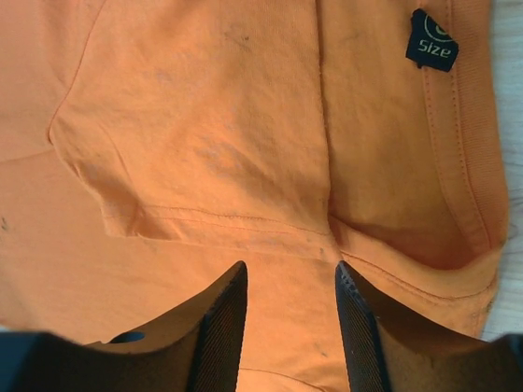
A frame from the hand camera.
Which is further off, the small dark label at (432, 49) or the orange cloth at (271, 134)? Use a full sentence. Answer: Checking the small dark label at (432, 49) against the orange cloth at (271, 134), the farther from the camera turns out to be the orange cloth.
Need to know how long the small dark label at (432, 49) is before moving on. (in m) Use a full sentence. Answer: Tip to tip, the small dark label at (432, 49) measures about 0.018 m.
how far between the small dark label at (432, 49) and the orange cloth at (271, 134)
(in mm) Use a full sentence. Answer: The distance from the small dark label at (432, 49) to the orange cloth at (271, 134) is 76 mm.
